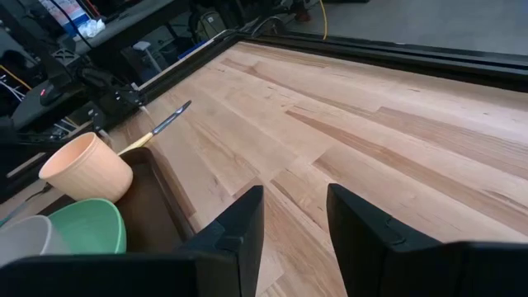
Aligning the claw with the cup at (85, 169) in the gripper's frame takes 254 millimetres to the left and 93 millimetres down.
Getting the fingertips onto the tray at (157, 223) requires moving 150 millimetres to the left, 149 millimetres down and 182 millimetres forward.
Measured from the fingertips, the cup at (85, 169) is 350 millimetres away.
